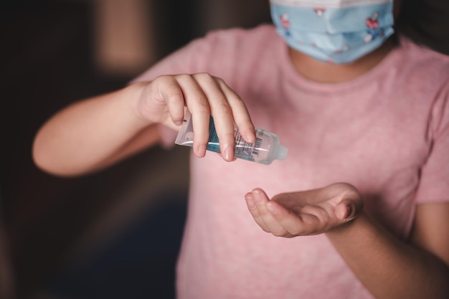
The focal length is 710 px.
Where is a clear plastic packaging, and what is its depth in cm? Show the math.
Position in the image: (242, 148)
Edges: (179, 130), (285, 153)
Size in pixels = √((285 − 179)² + (153 − 130)²) = 108 px
Real size ≈ 11.3 cm
Depth = focal length × real size / size in pixels = 710 × 11.3 / 108 = 74.3 cm
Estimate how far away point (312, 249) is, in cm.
80.2
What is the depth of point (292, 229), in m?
0.66
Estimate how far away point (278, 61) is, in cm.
85.7
